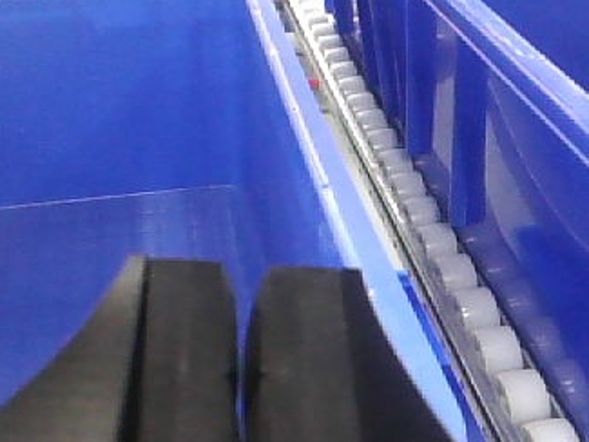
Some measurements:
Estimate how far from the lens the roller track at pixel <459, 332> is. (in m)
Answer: ~0.544 m
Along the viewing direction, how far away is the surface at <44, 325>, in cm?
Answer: ~51.6 cm
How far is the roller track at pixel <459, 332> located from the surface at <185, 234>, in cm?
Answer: ~18.0 cm
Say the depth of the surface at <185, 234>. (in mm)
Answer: ~586 mm
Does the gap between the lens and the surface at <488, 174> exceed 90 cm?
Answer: no
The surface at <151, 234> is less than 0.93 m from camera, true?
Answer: yes
